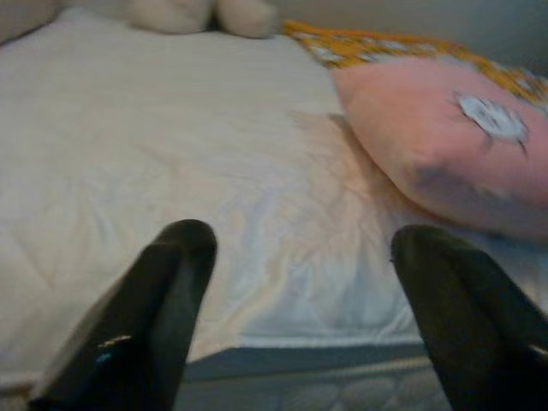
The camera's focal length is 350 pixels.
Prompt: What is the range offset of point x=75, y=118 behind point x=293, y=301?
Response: 21.4 centimetres

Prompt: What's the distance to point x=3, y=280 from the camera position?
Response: 30.9 centimetres

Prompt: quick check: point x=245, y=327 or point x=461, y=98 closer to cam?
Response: Point x=245, y=327

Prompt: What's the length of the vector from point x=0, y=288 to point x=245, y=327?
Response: 21.7 centimetres

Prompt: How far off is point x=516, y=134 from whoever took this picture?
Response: 35.0 centimetres

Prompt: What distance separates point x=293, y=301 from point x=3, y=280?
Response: 26.1 centimetres

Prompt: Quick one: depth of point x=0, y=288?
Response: 30.5 centimetres

